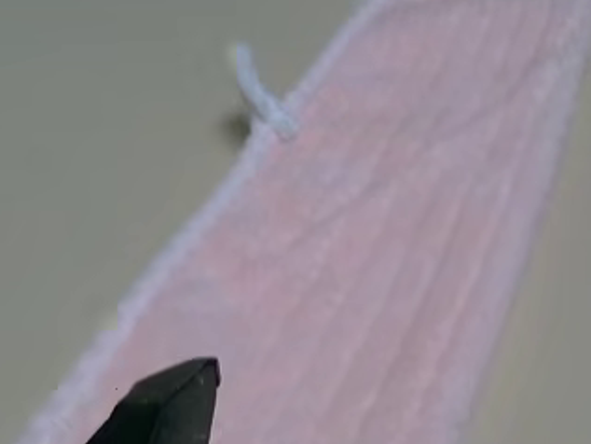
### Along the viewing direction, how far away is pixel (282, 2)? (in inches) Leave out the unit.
16.1

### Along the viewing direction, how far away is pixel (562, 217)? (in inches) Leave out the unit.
10.3

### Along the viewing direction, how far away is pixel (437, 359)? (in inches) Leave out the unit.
8.4

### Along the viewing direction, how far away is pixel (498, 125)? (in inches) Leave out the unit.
11.7

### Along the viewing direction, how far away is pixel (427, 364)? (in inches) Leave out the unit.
8.4

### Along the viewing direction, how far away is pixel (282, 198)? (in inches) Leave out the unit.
10.7

